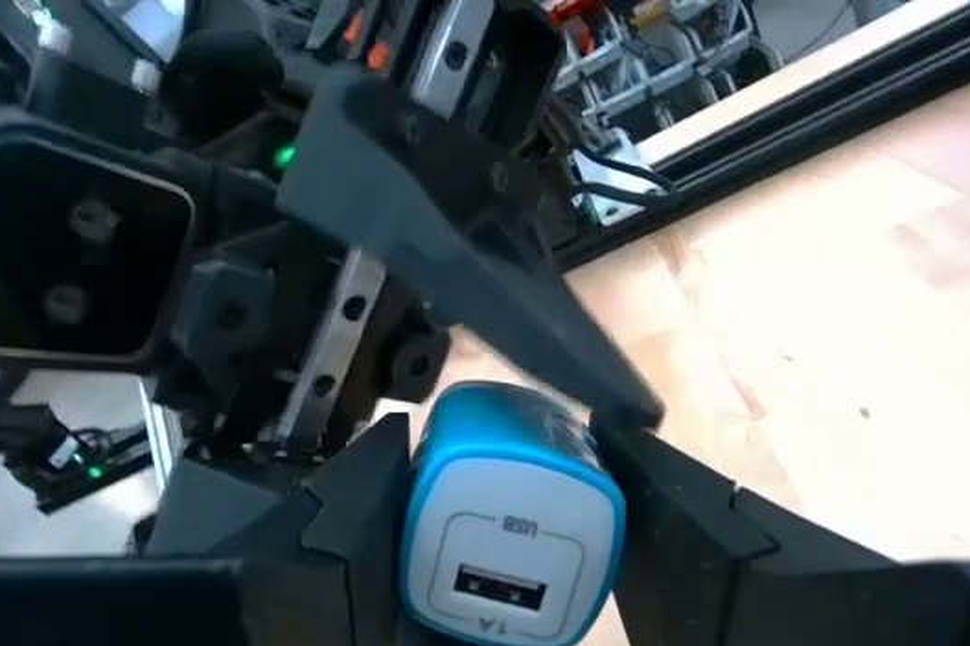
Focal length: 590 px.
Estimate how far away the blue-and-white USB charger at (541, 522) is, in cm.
7.3
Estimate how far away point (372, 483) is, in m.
0.08
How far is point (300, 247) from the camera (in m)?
0.14
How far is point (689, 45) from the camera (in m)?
1.79
